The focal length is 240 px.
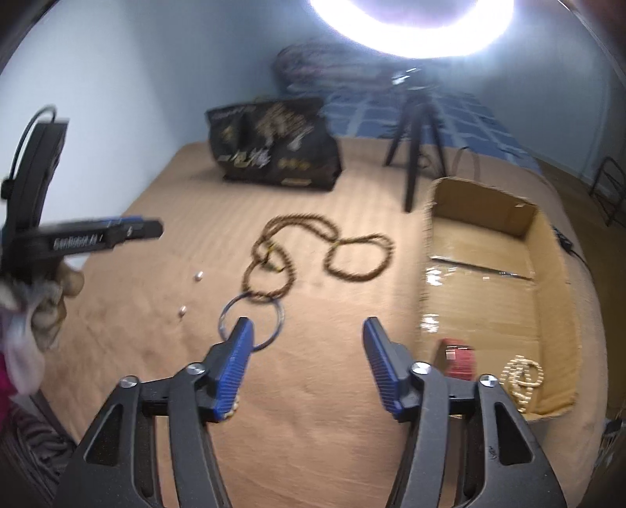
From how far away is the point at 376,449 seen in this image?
0.487ft

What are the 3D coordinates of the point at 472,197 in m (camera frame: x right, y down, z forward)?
(0.212, -0.081, 0.250)

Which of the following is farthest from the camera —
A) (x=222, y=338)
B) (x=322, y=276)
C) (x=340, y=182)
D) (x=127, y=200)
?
(x=127, y=200)

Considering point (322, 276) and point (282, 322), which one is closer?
point (282, 322)

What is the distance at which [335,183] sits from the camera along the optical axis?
0.378 m

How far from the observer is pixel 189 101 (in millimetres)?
548

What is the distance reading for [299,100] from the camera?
28.0cm

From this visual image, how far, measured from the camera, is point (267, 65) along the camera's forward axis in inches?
32.05

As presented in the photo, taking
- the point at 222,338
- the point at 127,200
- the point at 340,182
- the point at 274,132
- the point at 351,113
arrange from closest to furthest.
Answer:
1. the point at 222,338
2. the point at 274,132
3. the point at 340,182
4. the point at 127,200
5. the point at 351,113

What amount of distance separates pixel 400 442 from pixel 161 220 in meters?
0.489

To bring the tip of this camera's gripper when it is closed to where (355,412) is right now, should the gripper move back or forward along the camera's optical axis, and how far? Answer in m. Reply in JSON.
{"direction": "forward", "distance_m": 0.043}

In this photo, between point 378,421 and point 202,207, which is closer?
point 378,421

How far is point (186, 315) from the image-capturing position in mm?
259

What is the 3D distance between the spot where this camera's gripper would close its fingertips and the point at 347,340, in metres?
0.102

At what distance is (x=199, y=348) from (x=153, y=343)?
0.072 meters

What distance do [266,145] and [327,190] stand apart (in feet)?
0.410

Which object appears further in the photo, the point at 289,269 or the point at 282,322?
the point at 289,269

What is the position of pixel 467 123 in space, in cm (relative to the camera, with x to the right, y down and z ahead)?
(52.4, -44.7, 56.7)

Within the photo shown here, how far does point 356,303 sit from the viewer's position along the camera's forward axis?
23.9cm

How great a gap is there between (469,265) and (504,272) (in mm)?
52

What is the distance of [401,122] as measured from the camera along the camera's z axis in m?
0.307

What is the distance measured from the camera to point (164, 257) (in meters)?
0.328

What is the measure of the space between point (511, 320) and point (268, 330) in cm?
26.3

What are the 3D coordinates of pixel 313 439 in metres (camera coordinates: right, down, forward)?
(0.004, 0.152, 0.162)

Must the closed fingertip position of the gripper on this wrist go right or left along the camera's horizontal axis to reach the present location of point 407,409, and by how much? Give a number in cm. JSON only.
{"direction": "right", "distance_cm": 2.9}

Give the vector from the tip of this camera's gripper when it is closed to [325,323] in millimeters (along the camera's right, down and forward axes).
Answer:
(16, 26, 101)
